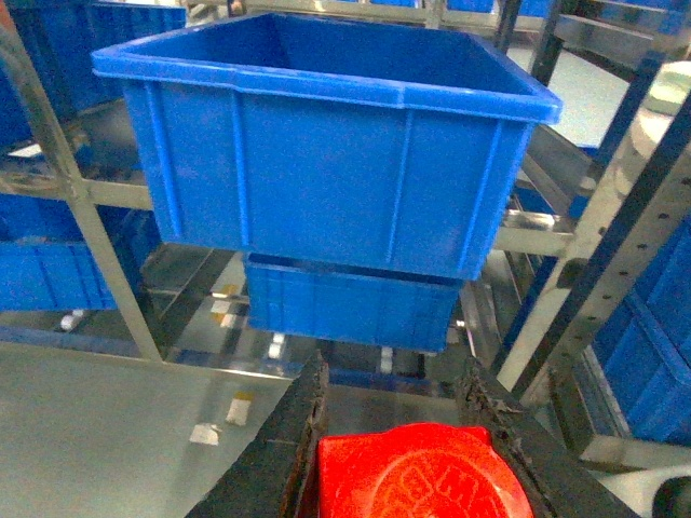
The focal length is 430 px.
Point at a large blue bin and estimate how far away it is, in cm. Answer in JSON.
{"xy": [325, 151], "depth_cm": 34.5}
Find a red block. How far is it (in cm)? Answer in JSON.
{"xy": [415, 475], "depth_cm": 6.5}
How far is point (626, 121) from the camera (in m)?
0.45
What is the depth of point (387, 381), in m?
0.84
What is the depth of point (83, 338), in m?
0.87
